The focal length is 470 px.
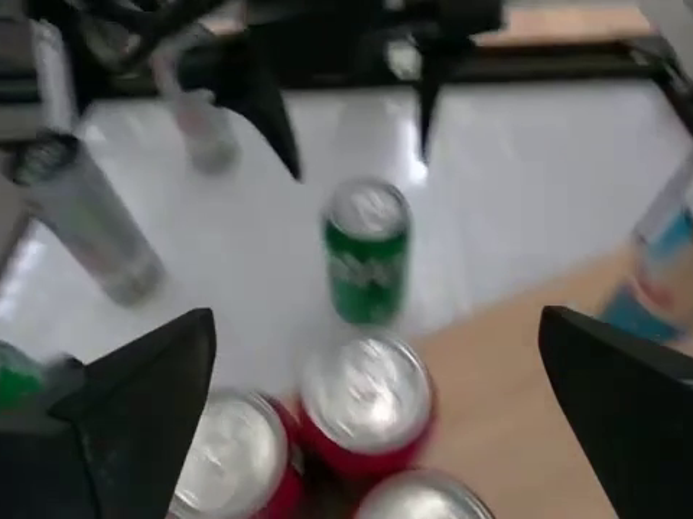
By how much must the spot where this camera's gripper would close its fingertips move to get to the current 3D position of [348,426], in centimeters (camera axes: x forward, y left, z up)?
(8.6, 0.7, -5.2)

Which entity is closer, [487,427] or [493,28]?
[493,28]

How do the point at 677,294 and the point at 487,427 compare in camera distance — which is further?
the point at 487,427

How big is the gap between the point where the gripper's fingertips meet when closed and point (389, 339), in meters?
0.109

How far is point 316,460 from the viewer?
212 mm

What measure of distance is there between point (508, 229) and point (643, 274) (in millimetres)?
183

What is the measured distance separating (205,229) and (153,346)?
0.408 m

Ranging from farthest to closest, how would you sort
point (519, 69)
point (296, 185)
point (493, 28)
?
point (519, 69)
point (296, 185)
point (493, 28)

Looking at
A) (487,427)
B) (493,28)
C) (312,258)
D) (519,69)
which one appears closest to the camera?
(493,28)

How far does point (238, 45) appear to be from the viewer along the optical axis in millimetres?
254

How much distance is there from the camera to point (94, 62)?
1.928ft

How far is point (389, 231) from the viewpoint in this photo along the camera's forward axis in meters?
0.310

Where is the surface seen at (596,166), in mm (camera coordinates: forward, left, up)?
(501, -266, 99)

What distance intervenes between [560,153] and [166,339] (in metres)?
0.521

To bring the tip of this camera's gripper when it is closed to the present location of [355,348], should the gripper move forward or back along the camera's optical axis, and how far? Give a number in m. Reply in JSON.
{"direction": "forward", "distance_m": 0.104}

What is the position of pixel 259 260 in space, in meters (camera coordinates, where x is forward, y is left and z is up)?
(0.449, 0.084, -0.001)

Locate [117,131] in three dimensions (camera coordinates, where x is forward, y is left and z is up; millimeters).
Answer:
(575, 286, 159)

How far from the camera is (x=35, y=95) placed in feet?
2.064

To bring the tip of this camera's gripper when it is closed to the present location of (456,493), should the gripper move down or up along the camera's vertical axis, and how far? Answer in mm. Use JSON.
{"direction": "down", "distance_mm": 74}

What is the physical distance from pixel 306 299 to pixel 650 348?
0.352m

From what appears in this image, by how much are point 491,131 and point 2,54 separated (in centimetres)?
70.8

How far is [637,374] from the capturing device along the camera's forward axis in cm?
7.7

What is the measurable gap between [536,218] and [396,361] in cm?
31.4

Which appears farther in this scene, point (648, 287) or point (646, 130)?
point (646, 130)

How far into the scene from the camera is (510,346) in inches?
13.41

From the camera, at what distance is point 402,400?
20.1 cm

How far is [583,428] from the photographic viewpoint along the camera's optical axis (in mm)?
92
